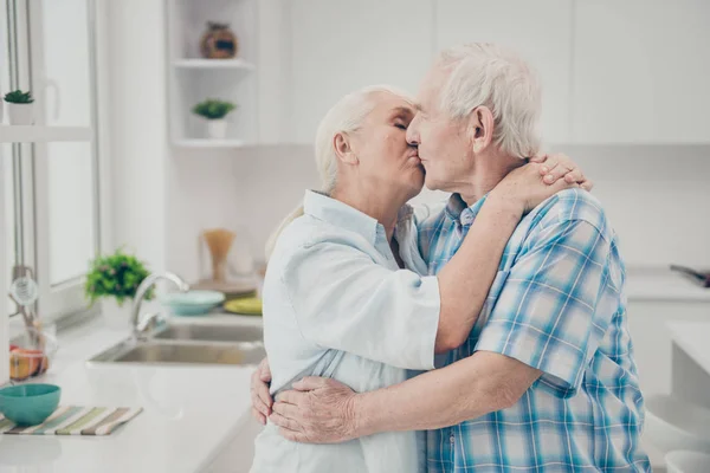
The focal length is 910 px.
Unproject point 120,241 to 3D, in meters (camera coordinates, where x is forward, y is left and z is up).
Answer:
(3.62, 0.93, -0.02)

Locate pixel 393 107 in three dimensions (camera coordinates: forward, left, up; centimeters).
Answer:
(180, -8, 26)

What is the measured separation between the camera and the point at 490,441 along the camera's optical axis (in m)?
1.59

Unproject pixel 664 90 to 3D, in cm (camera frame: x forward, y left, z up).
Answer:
(410, -139, 66)

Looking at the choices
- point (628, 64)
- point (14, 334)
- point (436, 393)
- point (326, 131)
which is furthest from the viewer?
point (628, 64)

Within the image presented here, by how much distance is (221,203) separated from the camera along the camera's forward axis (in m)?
4.48

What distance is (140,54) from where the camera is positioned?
3.53m

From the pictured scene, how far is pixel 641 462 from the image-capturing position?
65.5 inches

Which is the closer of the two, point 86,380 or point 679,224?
point 86,380

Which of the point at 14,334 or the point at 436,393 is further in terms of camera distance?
the point at 14,334

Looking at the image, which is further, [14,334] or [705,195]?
[705,195]

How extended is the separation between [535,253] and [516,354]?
168mm

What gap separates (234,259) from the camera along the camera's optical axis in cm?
434

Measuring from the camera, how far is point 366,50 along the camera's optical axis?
4160mm

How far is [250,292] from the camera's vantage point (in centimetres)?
385

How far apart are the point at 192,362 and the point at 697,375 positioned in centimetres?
175

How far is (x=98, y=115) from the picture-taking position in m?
3.52

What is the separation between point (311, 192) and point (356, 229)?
0.39 feet

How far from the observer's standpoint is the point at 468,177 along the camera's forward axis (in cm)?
171

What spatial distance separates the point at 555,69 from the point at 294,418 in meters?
2.87

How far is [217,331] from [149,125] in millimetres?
849

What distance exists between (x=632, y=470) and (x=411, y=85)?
9.11ft

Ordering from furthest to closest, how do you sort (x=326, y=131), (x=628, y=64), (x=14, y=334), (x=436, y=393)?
(x=628, y=64) > (x=14, y=334) > (x=326, y=131) > (x=436, y=393)
